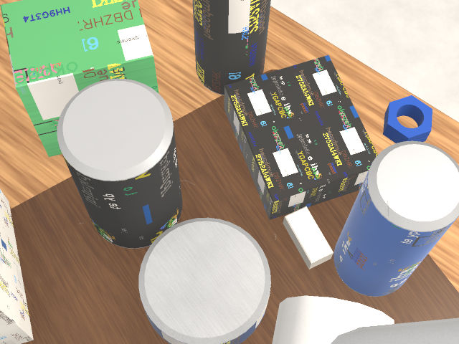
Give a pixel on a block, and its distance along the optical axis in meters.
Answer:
(308,237), 0.494 meters

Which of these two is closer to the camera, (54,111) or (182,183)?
(54,111)

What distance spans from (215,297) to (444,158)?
0.165 meters

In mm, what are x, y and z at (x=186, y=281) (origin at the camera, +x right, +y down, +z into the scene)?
(-28, 69, 459)

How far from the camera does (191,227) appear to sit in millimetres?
475

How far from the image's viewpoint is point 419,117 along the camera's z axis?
0.542 m

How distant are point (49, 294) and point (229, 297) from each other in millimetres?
127

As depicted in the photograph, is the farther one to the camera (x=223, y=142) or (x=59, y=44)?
(x=223, y=142)

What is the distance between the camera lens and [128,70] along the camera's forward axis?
463 millimetres

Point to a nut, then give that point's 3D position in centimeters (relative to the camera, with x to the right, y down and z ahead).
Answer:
[412,112], at (13.8, -4.5, 54.6)

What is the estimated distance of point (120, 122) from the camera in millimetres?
408

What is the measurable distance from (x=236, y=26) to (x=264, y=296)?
17.6cm

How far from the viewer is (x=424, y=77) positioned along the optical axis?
168.2 centimetres

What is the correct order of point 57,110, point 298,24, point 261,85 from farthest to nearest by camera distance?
point 298,24
point 261,85
point 57,110

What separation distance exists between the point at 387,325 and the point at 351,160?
21.8cm

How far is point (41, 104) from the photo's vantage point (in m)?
0.470

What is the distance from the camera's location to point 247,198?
1.712ft

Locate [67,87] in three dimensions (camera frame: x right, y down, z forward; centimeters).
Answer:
(-10.4, -5.4, 46.1)

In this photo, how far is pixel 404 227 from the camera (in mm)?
375
